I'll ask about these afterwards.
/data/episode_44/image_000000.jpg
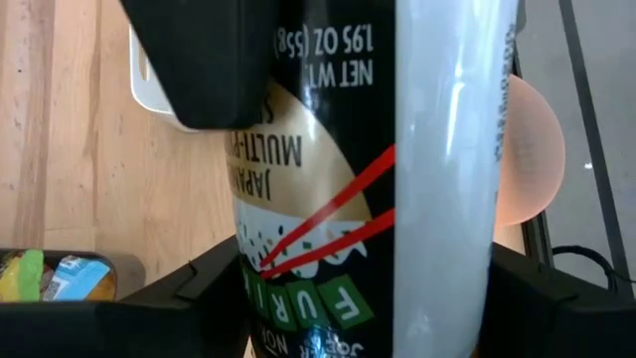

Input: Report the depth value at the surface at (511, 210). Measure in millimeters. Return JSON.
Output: {"result_mm": 363}
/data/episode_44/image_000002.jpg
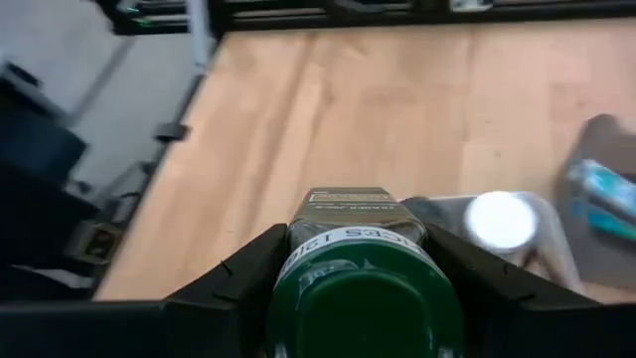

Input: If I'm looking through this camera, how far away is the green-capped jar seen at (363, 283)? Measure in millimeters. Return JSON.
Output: {"result_mm": 68}
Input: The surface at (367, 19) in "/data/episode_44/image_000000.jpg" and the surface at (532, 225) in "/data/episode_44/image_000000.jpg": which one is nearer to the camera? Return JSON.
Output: {"result": "surface at (367, 19) in \"/data/episode_44/image_000000.jpg\""}
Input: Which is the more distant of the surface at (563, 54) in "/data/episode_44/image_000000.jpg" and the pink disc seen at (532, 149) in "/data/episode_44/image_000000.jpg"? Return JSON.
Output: {"result": "surface at (563, 54) in \"/data/episode_44/image_000000.jpg\""}
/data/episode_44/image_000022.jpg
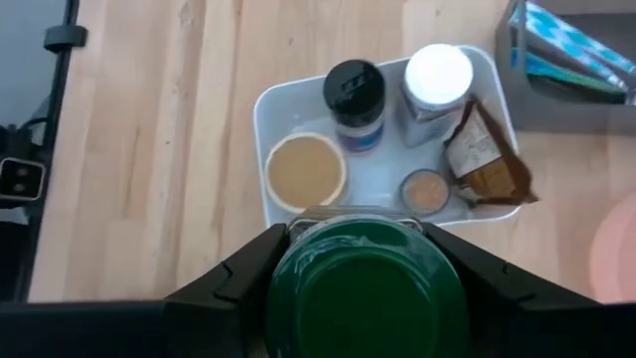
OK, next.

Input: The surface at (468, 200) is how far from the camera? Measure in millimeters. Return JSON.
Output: {"result_mm": 272}
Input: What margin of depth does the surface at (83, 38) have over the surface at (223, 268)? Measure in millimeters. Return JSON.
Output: {"result_mm": 341}
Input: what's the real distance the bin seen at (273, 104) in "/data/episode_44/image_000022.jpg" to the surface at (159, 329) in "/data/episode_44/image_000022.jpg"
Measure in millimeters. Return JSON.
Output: {"result_mm": 267}
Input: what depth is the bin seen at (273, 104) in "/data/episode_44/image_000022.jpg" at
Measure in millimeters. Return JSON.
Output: {"result_mm": 287}
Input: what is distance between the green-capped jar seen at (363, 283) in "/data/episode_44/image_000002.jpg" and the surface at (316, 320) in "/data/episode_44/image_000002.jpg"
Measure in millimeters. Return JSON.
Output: {"result_mm": 13}
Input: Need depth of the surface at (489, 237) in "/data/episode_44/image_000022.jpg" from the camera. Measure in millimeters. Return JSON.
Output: {"result_mm": 301}
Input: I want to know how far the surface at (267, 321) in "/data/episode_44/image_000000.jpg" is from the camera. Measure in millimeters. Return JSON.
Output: {"result_mm": 69}
